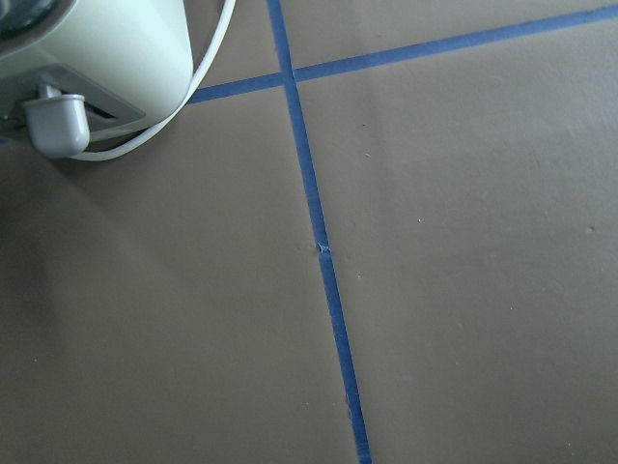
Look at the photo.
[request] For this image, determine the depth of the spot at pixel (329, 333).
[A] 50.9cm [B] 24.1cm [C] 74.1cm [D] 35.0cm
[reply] [D]
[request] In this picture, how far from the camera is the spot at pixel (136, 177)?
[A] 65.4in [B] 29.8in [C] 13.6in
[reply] [C]
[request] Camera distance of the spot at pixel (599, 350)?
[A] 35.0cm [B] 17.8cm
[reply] [A]
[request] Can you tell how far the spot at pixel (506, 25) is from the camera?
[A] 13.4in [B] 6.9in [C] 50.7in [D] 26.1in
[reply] [A]
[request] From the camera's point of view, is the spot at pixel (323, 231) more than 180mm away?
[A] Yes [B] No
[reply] [A]
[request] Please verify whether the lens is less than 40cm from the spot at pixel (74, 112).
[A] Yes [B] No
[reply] [A]
